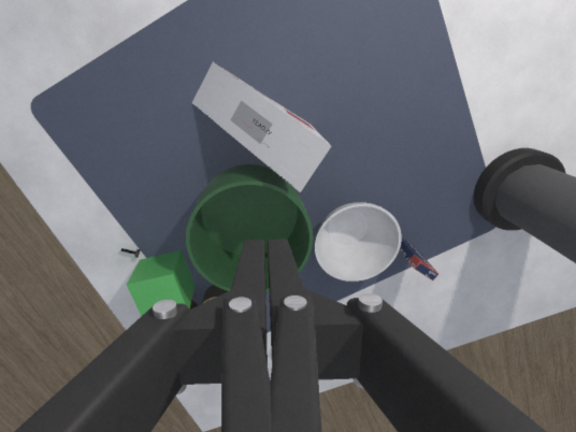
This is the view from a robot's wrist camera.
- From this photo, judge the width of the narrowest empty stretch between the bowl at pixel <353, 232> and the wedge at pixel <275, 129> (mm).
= 60
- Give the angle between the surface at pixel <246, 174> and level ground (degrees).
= 88
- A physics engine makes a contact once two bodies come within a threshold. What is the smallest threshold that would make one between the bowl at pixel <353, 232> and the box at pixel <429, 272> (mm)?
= 13
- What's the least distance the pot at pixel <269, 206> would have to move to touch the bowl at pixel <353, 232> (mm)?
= 9
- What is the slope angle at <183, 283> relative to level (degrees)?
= 89
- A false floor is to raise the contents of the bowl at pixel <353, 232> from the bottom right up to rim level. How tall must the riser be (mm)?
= 41
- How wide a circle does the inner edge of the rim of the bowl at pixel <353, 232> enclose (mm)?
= 85
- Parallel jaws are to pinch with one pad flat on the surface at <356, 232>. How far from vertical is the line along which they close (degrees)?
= 0
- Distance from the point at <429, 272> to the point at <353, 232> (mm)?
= 89
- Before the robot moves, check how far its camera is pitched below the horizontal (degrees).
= 66
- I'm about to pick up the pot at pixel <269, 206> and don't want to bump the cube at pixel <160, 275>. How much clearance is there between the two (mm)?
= 31
